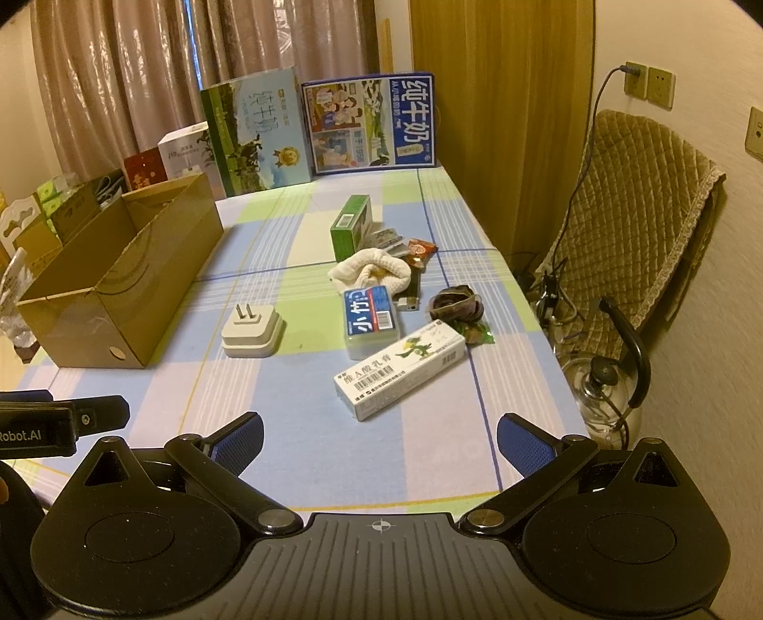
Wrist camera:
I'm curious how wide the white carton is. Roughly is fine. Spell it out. Five centimetres
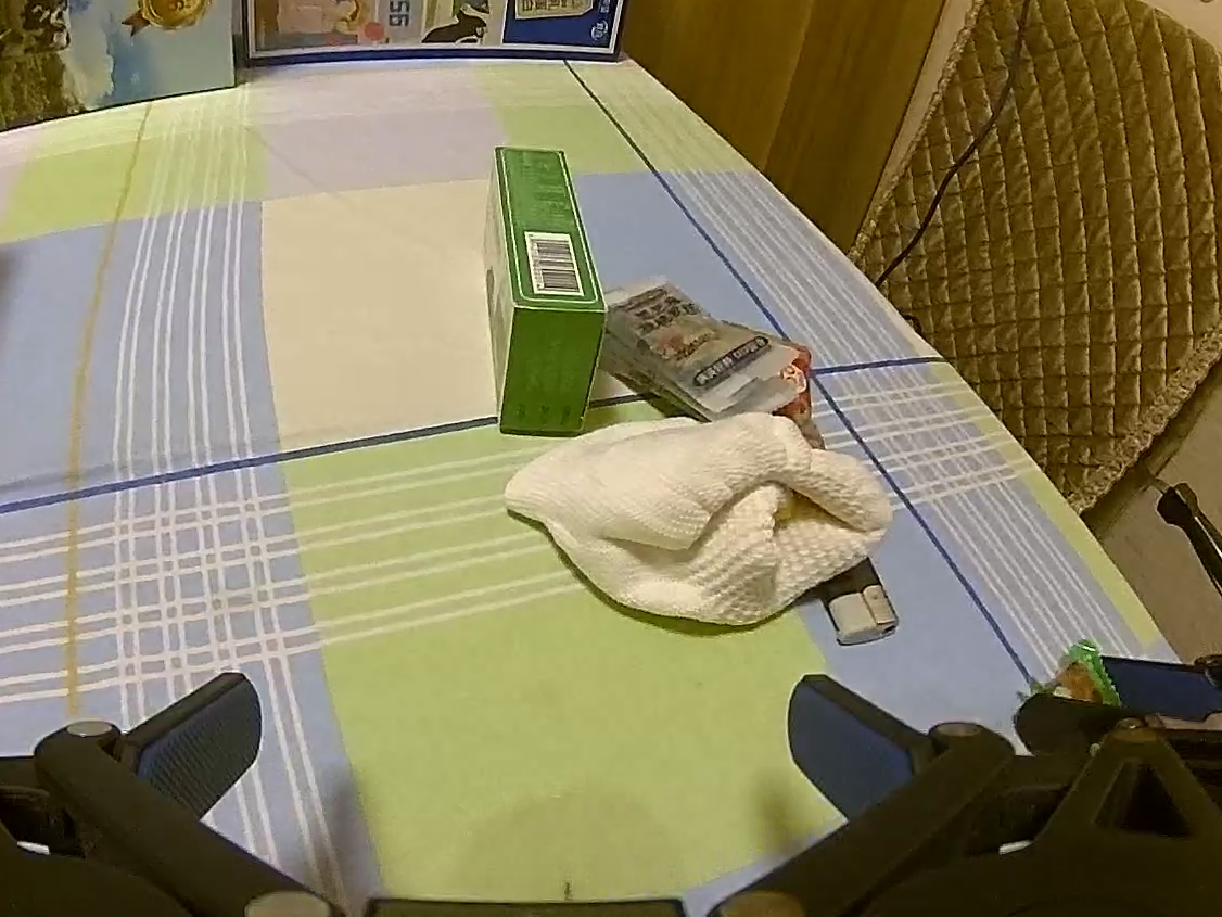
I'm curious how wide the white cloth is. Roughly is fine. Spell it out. Six centimetres
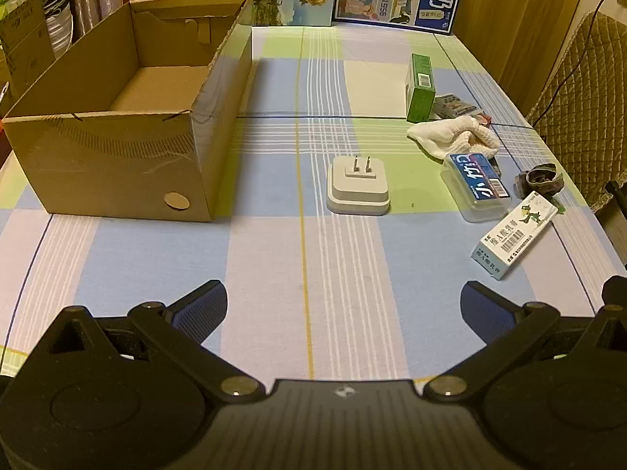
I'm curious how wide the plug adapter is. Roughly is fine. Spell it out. Six centimetres
